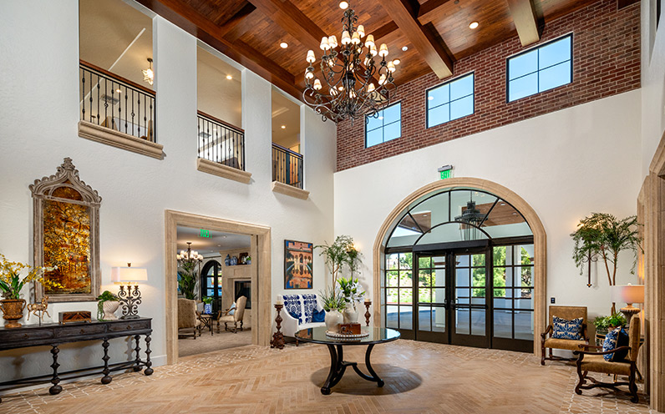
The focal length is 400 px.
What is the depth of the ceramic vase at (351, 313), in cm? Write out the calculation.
Edges: (350, 302), (350, 323)
Physical size ≈ 27.5 cm
Size in the image = 323 - 302 = 21 px
Distance from the camera = focal length × physical size / size in the image = 400 × 27.5 / 21 = 523.8 cm
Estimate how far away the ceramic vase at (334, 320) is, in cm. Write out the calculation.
Edges: (334, 309), (334, 332)
Physical size ≈ 32.1 cm
Size in the image = 332 - 309 = 23 px
Distance from the camera = focal length × physical size / size in the image = 400 × 32.1 / 23 = 558.3 cm
